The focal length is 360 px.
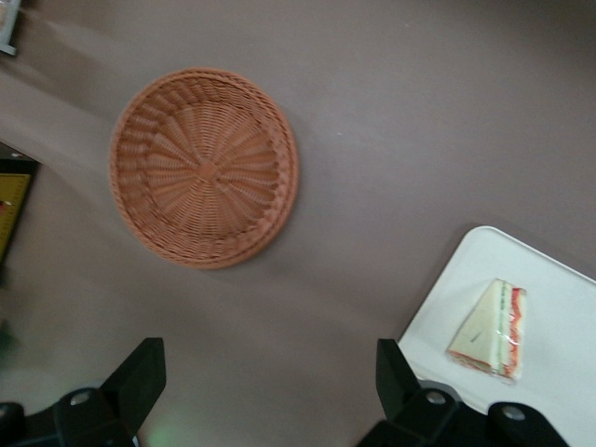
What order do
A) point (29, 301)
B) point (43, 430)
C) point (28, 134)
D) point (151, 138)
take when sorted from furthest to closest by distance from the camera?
point (29, 301) → point (28, 134) → point (151, 138) → point (43, 430)

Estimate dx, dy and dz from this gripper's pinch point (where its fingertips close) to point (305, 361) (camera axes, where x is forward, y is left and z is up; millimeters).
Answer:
(443, -21, -172)

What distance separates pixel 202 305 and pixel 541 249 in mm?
545

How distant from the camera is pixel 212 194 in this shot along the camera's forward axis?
575 mm

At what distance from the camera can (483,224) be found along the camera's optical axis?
54.5 centimetres

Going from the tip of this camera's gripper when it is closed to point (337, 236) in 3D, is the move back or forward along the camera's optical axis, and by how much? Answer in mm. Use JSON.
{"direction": "forward", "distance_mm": 410}

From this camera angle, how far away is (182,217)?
1.923 feet

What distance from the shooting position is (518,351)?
47.8cm

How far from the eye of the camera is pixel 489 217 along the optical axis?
0.542 metres

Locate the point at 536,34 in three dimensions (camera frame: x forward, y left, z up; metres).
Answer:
(0.504, -0.332, 0.271)

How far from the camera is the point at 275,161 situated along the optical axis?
55.5cm

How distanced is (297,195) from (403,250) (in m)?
0.187

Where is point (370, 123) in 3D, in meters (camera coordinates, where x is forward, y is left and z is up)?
(0.546, -0.105, 0.159)

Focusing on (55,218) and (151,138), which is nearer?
(151,138)

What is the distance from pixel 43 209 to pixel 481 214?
73.2 centimetres

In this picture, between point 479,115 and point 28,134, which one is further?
point 28,134

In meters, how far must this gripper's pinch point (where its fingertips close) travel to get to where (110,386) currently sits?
0.069

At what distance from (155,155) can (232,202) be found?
14.8cm

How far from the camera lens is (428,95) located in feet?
1.744

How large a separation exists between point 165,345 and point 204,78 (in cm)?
44.9

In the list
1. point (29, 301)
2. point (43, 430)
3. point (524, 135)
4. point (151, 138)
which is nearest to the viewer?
point (43, 430)

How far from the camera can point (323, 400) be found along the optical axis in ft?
2.004

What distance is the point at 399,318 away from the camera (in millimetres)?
579

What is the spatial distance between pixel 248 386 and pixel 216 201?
0.323 meters

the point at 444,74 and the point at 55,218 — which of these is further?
the point at 55,218

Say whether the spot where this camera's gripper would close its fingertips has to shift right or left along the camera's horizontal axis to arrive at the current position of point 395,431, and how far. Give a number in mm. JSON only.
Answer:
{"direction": "right", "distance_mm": 34}

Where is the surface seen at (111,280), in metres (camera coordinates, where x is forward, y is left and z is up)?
(0.632, 0.333, -0.092)
